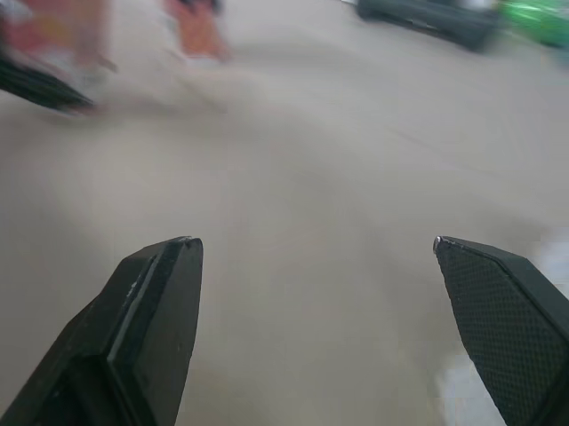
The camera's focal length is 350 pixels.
the surface at (177, 68) camera depth	40.4 centimeters
camera depth of the surface at (503, 350)	7.0 centimeters
depth of the surface at (181, 67)	40.7 centimeters
point-to-point distance the surface at (124, 278)–the surface at (177, 68)	39.4 centimeters
measured distance the surface at (181, 67) to the surface at (492, 336)	42.1 centimeters
camera depth of the surface at (124, 278)	6.8 centimeters
